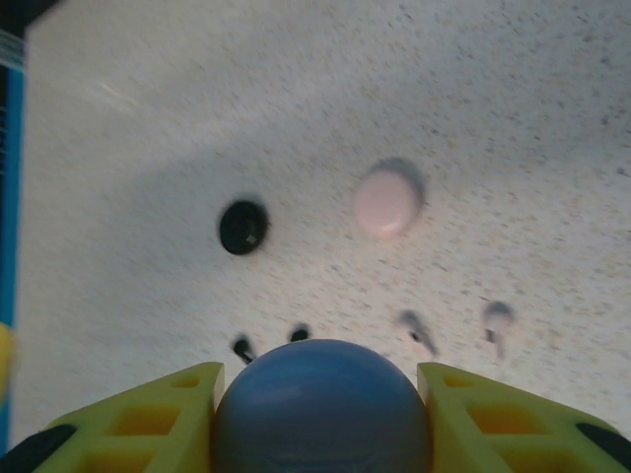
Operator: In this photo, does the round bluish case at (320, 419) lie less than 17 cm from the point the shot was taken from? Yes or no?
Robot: yes
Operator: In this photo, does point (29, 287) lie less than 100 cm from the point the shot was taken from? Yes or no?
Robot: yes
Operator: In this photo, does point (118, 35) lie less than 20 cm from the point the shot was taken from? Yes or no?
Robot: no
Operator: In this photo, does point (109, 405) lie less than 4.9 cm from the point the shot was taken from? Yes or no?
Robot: no
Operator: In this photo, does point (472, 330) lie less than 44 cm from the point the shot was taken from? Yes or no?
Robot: yes
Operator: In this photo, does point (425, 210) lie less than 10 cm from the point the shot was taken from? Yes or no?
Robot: no
